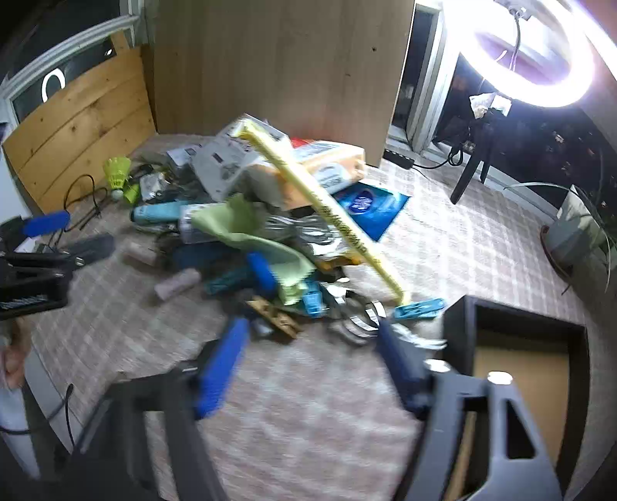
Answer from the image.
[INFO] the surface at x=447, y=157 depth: 43.8 centimeters
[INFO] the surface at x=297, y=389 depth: 20.1 centimeters
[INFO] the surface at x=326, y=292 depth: 23.8 centimeters
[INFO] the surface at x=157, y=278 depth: 25.0 centimeters
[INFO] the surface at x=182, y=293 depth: 24.2 centimeters
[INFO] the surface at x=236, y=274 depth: 23.9 centimeters
